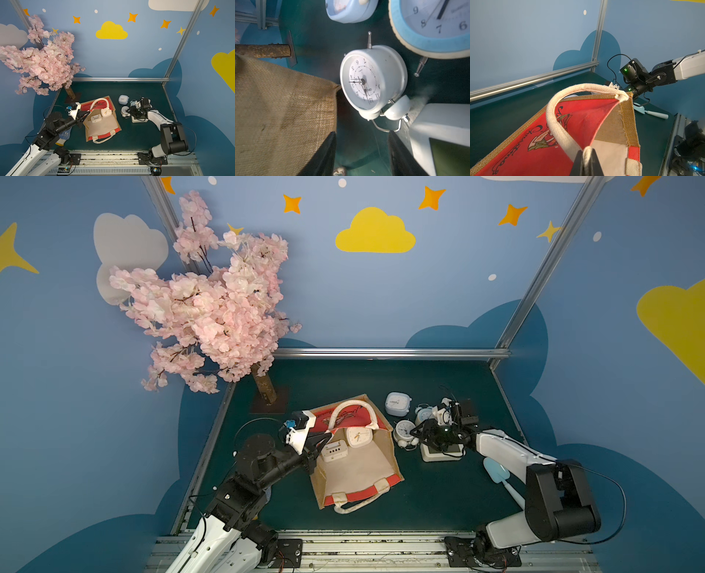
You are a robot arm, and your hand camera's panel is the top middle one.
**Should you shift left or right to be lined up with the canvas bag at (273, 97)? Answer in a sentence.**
To reach the canvas bag at (273, 97), the hand has to go left.

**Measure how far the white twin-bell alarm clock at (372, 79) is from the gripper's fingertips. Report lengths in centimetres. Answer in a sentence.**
The straight-line distance between the gripper tips and the white twin-bell alarm clock at (372, 79) is 6.0 cm.

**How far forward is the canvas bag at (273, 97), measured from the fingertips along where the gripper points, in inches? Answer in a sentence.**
Projected onto the approach axis, the distance from the fingertips to the canvas bag at (273, 97) comes to 2.6 in.

